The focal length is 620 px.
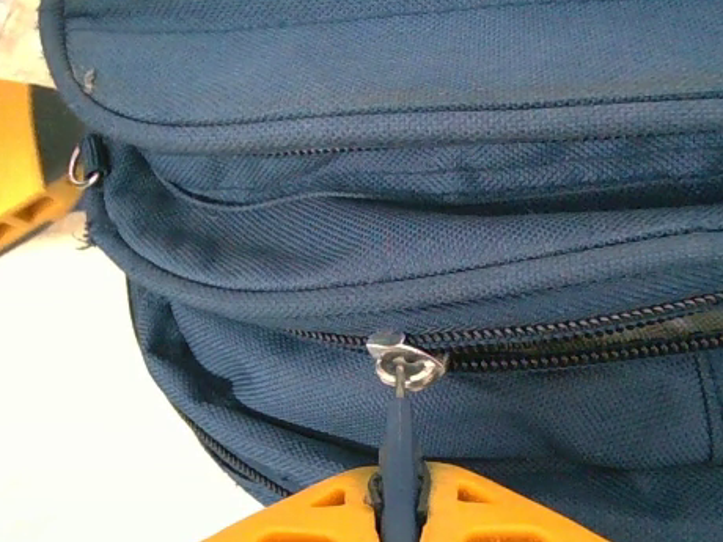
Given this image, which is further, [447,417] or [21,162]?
[21,162]

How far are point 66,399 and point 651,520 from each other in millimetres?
241

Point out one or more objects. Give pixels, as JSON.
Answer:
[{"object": "silver ring slider", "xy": [403, 363]}]

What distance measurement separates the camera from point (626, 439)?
0.123m

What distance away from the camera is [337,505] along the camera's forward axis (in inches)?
3.11

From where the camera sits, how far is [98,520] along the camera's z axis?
0.254 meters

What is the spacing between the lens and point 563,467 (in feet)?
0.424

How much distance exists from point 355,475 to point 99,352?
0.214 meters

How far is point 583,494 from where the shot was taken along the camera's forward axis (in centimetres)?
12.7

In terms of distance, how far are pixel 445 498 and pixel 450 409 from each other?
0.156 ft

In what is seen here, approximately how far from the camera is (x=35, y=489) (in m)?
0.273

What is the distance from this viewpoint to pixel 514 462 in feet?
0.428

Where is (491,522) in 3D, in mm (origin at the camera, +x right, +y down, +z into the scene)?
(15, 30, 72)

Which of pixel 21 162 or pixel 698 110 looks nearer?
pixel 698 110

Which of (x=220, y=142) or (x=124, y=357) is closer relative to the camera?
(x=220, y=142)

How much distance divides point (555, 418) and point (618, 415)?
0.013 m

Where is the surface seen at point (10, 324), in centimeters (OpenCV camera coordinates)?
(-16.5, 2.5, 30.1)

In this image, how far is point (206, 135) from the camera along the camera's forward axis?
0.117m
